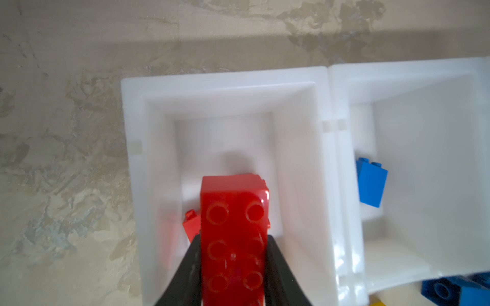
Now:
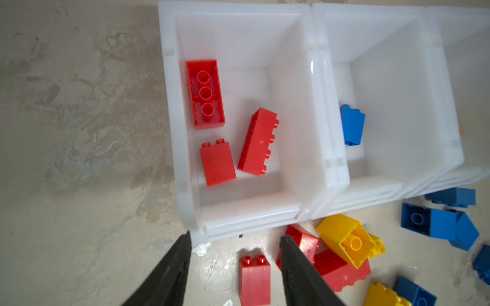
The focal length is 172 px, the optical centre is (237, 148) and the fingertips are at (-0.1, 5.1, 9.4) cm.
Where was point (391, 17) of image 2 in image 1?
[433, 74]
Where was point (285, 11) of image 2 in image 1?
[292, 80]
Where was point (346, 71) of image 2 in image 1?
[366, 112]
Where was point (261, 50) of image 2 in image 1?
[262, 105]
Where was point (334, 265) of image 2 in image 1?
out of view
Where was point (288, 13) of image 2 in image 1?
[296, 81]
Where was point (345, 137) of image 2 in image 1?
[362, 199]
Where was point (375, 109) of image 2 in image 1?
[400, 162]
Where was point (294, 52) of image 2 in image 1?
[304, 123]
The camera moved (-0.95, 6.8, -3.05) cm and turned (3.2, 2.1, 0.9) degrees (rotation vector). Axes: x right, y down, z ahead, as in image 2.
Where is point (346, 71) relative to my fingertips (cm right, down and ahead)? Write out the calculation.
Same point in image 1: (366, 112)
Lens distortion: small
Without the rotation = (366, 112) rotated by (-3.2, -2.1, -0.9) degrees = (355, 121)
Shift in y = 121 - 71 = 50 px
Pixels from centre = 121 - 148 = -27 px
Depth = (focal length * move down - pixels from centre * move ahead) / shift = (172 * 6.8 - (-27) * (-3.05)) / 50 = (1169.6 - 82.35) / 50 = 1087.25 / 50 = 21.7 cm
Right of the camera ≈ 13.8 cm
Down from the camera ≈ -9.2 cm
From the fingertips = (right, down, depth) - fingertips = (13.8, -9.2, 21.7) - (-0.1, 5.1, 9.4) = (13.9, -14.3, 12.3) cm
Would closing now pinch that exact spot? no
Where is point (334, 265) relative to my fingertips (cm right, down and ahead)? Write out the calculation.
Same point in image 1: out of view, so can't triangulate
Depth ≈ 18.5 cm
Right of the camera ≈ 10.5 cm
Down from the camera ≈ 11.8 cm
From the fingertips = (right, down, depth) - fingertips = (10.5, 11.8, 18.5) - (-0.1, 5.1, 9.4) = (10.6, 6.7, 9.1) cm
Would closing now pinch that exact spot? no
